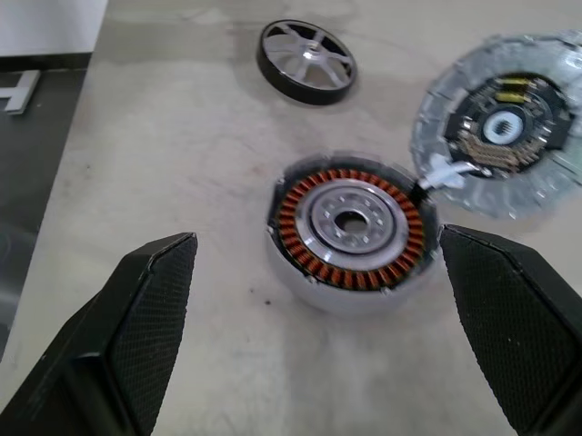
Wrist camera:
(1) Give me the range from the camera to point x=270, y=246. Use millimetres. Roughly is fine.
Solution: It's 181 mm away.
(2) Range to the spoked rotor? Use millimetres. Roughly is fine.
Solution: The depth is 282 mm.
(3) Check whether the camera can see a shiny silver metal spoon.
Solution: No
